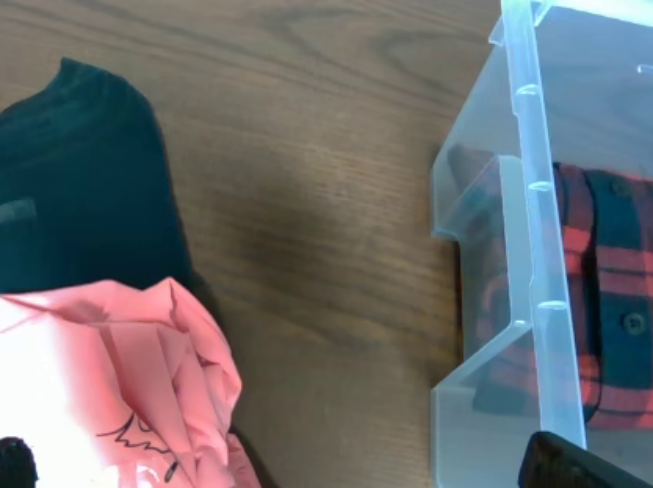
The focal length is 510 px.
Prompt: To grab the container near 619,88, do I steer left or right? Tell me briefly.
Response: Hmm, right.

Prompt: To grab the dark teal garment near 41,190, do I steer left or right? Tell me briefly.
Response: Hmm, left.

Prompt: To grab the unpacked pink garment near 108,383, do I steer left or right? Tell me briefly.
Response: Hmm, left.

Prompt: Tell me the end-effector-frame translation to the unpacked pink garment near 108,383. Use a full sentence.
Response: Move the gripper 6.5 cm to the left, 5.8 cm down and 10.0 cm forward.

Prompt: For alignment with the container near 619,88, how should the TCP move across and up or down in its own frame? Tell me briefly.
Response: Move 18.7 cm to the right and 4.7 cm up.

